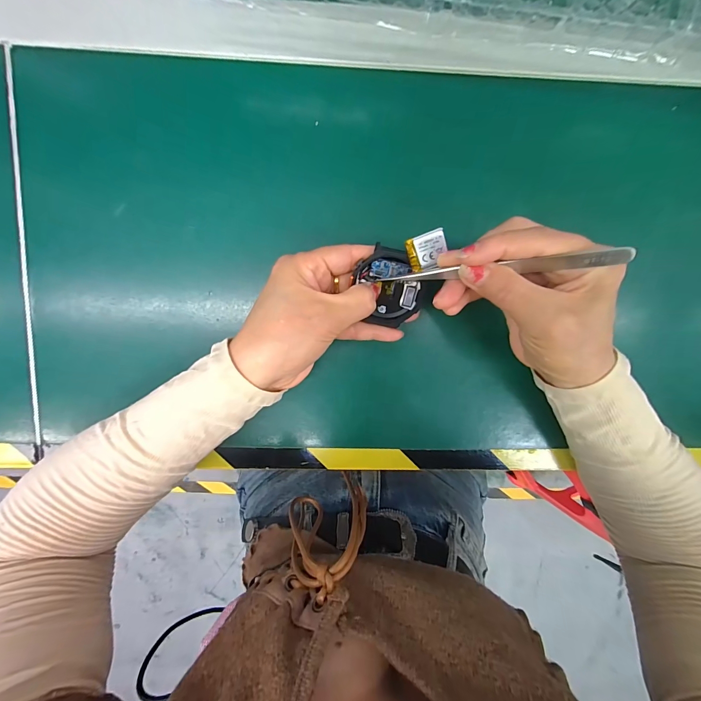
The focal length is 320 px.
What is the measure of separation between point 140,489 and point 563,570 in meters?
1.265

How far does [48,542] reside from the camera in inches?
7.93

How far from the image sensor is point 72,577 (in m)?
0.197

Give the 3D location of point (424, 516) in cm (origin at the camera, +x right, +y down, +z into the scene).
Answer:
(8.3, 18.4, 36.3)

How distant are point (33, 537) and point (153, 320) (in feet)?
0.492

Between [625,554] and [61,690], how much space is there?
1.232 ft

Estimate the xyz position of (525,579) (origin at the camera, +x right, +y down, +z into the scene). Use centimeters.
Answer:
(60.7, 79.3, 113.1)

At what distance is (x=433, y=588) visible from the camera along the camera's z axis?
0.696ft

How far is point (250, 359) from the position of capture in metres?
0.182

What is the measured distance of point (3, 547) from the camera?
0.637 ft

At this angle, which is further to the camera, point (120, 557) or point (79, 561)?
point (120, 557)

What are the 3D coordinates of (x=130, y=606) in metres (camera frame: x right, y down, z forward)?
(-0.706, 0.821, 1.056)

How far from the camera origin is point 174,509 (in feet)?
3.448

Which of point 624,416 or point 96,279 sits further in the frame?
point 96,279

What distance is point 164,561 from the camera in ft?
3.468

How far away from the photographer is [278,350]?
0.181 metres

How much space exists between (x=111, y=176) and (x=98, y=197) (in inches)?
0.75

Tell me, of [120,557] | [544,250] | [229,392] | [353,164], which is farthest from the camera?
[120,557]

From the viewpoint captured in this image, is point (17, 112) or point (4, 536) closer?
point (4, 536)

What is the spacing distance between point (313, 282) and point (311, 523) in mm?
277

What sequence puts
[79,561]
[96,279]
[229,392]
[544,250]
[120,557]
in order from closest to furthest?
[544,250], [229,392], [79,561], [96,279], [120,557]

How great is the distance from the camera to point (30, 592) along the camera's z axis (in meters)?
0.183

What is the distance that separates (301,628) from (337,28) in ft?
1.267
